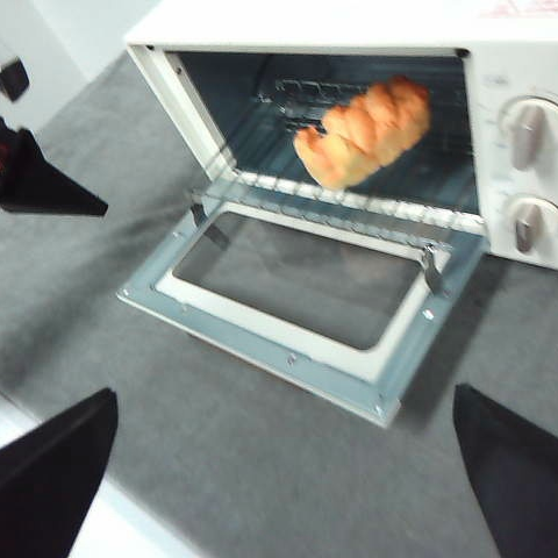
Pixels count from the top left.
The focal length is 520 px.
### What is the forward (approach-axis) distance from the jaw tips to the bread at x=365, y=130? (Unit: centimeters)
29.7 centimeters

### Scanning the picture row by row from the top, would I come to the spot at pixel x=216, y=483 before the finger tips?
no

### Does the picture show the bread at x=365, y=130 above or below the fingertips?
above

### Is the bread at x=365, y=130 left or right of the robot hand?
right

